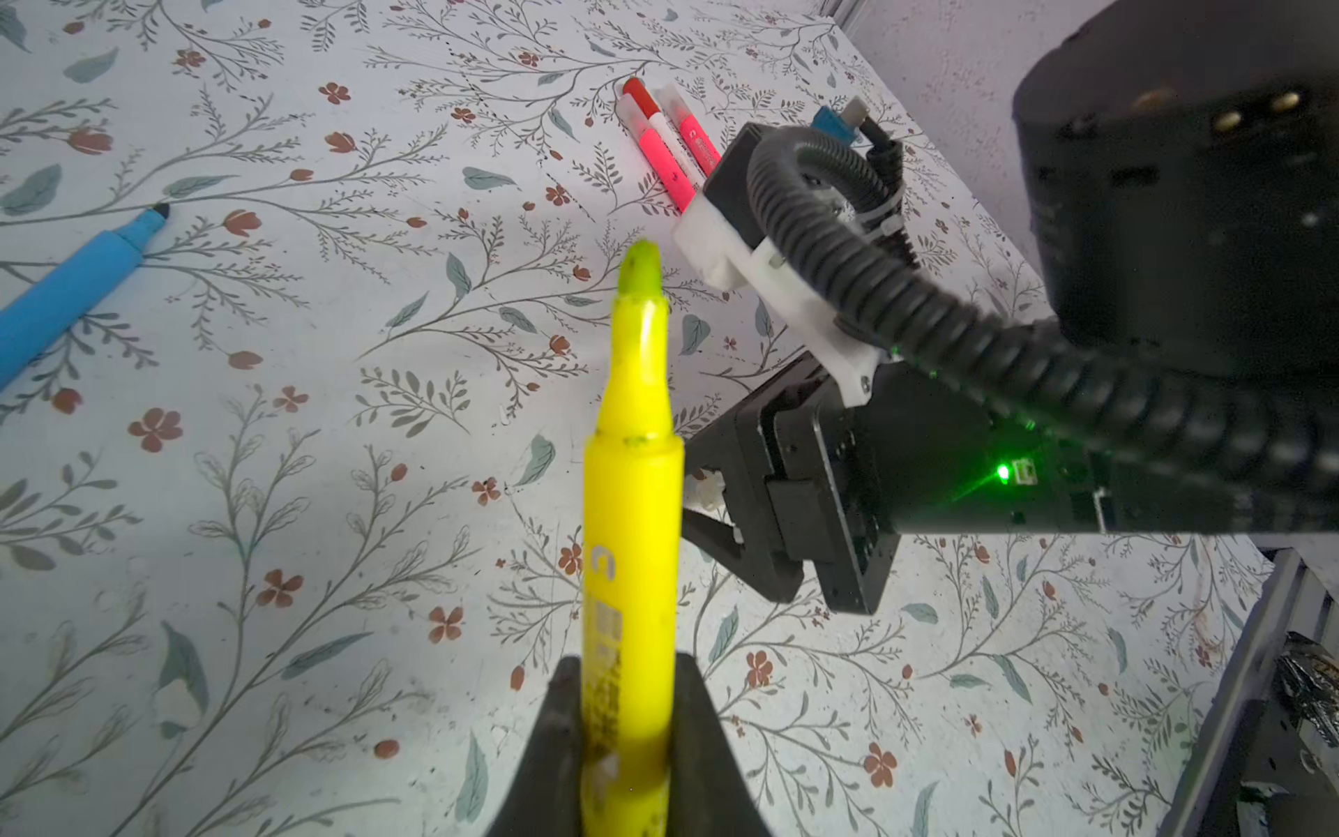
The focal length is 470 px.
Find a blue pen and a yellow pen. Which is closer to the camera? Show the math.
Blue pen: pixel (91, 274), depth ~ 19.3 cm
Yellow pen: pixel (634, 448), depth ~ 6.3 cm
Depths: 6.3 < 19.3
Closer: yellow pen
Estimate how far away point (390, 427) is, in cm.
21.8
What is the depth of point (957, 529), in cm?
14.4
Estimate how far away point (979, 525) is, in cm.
13.9
